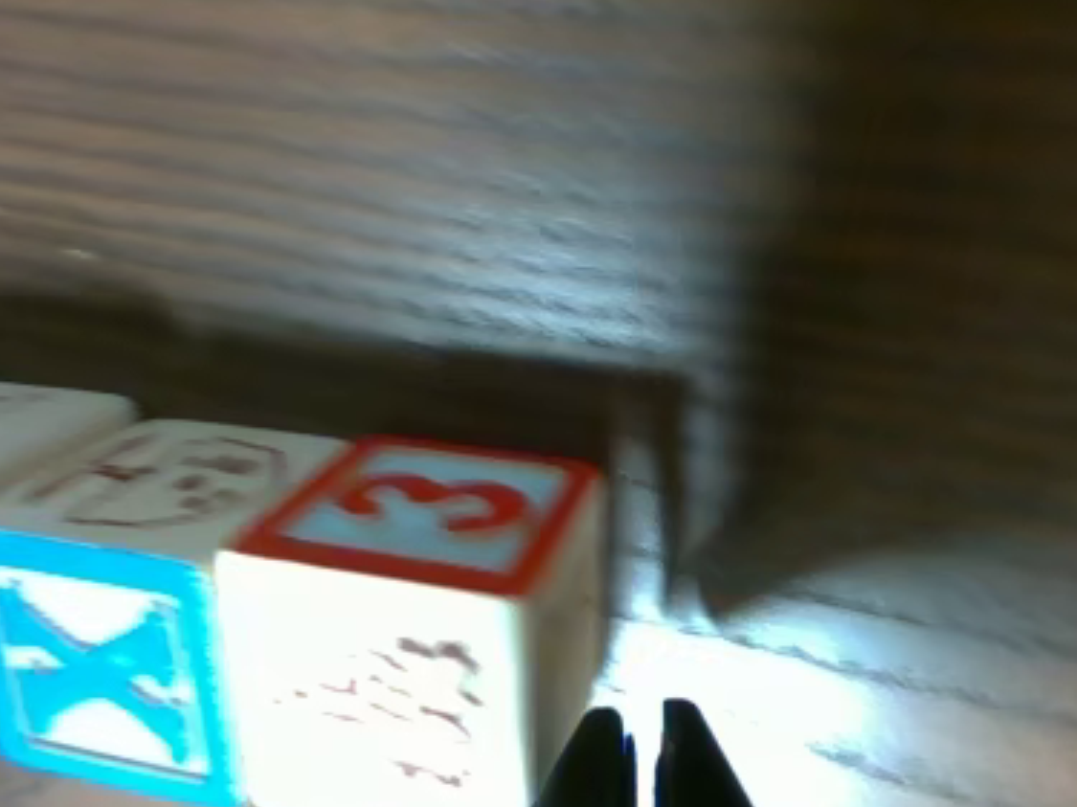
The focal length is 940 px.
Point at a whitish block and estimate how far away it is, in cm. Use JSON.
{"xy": [87, 547], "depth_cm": 8.9}
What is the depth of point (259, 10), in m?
0.094
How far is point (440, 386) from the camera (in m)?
0.105
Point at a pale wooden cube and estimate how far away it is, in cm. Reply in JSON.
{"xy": [412, 584], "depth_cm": 8.2}
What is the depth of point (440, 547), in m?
0.088
